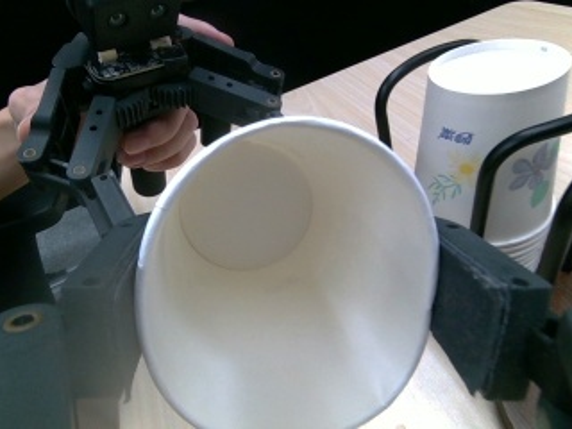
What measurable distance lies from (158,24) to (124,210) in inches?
3.68

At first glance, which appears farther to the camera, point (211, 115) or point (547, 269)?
point (211, 115)

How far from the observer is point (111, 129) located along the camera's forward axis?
0.168 metres

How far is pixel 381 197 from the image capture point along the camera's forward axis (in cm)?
9.4

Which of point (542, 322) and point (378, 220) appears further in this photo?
point (378, 220)

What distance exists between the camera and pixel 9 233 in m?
0.336

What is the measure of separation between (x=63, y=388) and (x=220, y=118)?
16.7 cm

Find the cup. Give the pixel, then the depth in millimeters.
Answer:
(283, 286), 136 millimeters

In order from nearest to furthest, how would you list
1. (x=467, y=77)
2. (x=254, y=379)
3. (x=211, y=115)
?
(x=254, y=379) → (x=467, y=77) → (x=211, y=115)

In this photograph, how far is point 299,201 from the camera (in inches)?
5.40

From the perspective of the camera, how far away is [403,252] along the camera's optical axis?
0.094 m

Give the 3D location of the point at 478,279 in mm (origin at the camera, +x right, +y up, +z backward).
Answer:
(36, -12, -76)

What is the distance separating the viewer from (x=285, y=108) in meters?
0.482

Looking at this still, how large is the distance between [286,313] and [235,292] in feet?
0.068

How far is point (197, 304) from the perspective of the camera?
0.363 feet

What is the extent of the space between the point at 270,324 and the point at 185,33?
161 millimetres

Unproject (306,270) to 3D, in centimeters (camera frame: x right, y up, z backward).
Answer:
(0.7, -2.0, -13.7)

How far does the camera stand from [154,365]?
75mm
